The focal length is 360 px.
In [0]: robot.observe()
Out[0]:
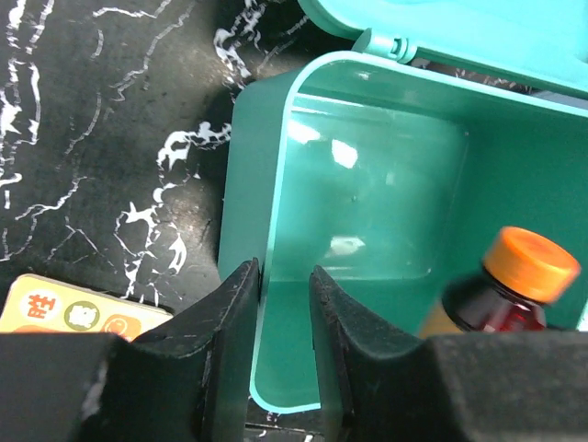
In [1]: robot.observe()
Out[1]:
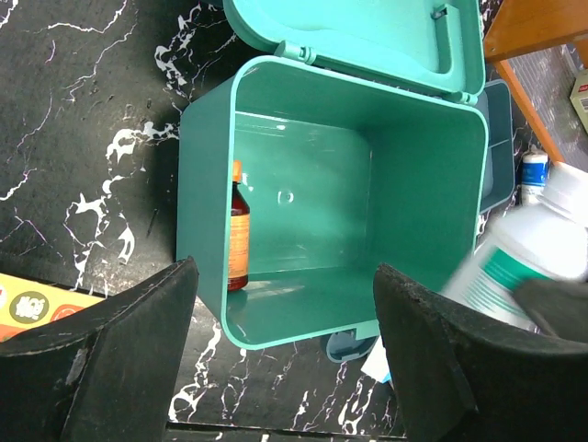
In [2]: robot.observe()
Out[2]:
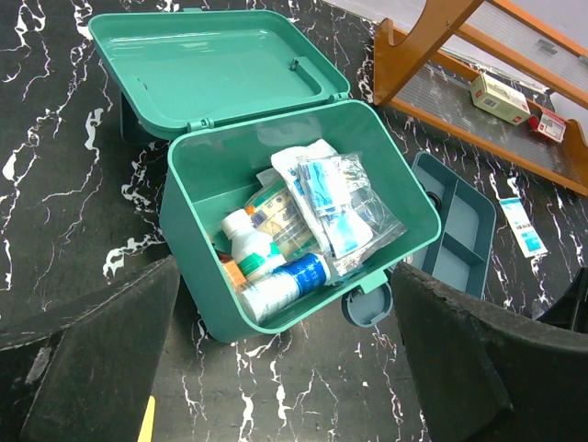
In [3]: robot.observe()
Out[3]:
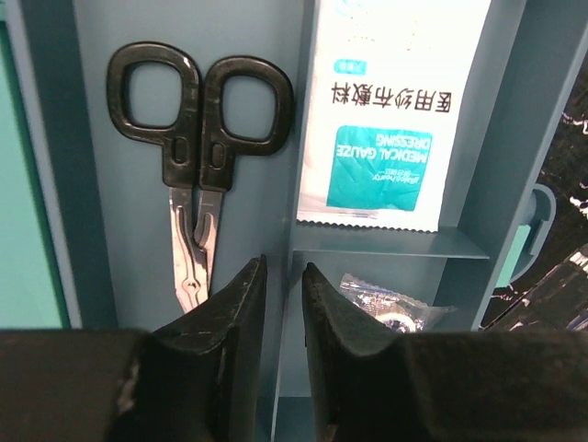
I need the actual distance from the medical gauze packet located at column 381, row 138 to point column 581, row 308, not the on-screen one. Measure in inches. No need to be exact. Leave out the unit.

12

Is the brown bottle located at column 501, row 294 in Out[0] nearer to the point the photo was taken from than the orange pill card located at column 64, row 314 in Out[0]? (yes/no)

yes

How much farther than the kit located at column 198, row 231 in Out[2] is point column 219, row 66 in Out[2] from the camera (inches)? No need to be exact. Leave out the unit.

5

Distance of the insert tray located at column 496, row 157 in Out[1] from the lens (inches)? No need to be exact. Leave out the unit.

19

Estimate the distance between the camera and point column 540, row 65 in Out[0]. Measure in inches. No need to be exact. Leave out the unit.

7

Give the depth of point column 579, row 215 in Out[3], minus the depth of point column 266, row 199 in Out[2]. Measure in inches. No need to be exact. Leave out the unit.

-4

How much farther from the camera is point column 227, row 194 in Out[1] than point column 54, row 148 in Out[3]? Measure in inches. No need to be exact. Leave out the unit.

3

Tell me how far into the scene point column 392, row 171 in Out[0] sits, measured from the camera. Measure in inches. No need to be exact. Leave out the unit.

11

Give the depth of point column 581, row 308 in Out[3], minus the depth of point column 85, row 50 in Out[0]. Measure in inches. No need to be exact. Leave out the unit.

5

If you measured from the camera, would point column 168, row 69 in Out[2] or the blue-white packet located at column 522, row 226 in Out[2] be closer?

point column 168, row 69 in Out[2]

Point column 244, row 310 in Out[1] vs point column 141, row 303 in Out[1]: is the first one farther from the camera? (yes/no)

yes

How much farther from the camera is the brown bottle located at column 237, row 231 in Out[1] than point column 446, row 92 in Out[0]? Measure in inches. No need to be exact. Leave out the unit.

4

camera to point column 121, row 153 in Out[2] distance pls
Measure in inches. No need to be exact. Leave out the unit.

14

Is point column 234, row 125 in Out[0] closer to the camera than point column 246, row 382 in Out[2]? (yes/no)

yes

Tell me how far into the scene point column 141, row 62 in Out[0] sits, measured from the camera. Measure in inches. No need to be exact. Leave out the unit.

8

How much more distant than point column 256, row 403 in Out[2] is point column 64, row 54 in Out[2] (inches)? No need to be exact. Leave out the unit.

2

